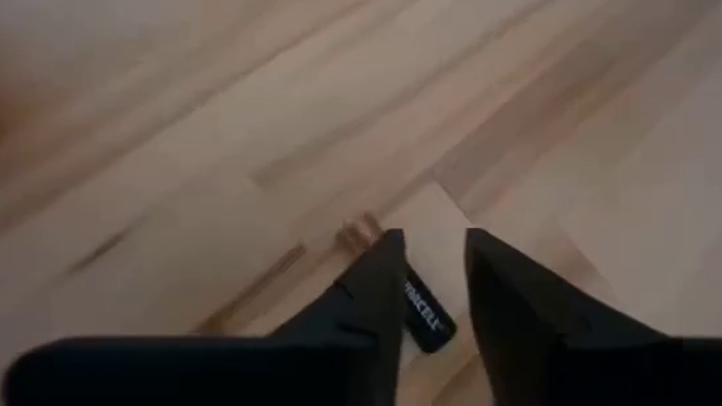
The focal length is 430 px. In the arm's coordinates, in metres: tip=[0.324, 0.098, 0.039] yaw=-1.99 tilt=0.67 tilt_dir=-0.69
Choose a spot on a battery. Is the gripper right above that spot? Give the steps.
Battery: at (423, 314)
Where the gripper would land: (399, 261)
Offset right in the picture ≈ 0.005 m
Offset up in the picture ≈ -0.017 m
Picture right, in the arm's axes = (cos(yaw), sin(yaw)) = (cos(-1.99), sin(-1.99)) = (-0.407, -0.913)
Picture up, in the arm's axes = (-sin(yaw), cos(yaw)) = (0.913, -0.407)
Move = offset right * picture right + offset up * picture up = 0.005 * (-0.407, -0.913) + (-0.017) * (0.913, -0.407) = (-0.018, 0.002) m
New position = tip + move = (0.324, 0.098) + (-0.018, 0.002) = (0.306, 0.100) m
Length of the move = sqrt((-0.018)^2 + 0.002^2) = 0.018 m
Lined up (within 0.02 m)? 0.018 < 0.02, so yes
